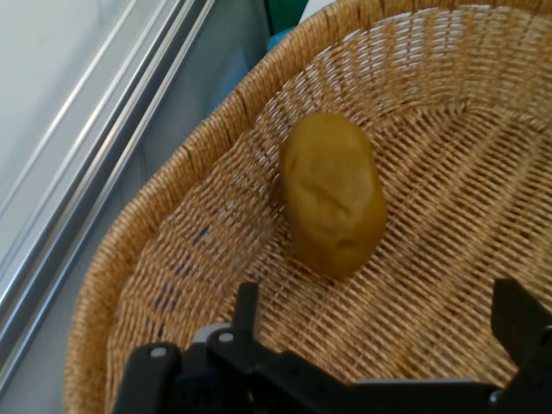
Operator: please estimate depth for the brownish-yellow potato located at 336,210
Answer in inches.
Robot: 10.2 in
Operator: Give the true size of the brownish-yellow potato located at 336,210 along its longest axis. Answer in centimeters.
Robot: 8.8 cm
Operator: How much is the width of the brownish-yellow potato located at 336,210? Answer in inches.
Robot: 1.9 in
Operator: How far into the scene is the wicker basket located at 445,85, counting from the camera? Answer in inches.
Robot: 13.4 in
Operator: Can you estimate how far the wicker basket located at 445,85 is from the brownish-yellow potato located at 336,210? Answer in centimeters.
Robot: 13.9 cm
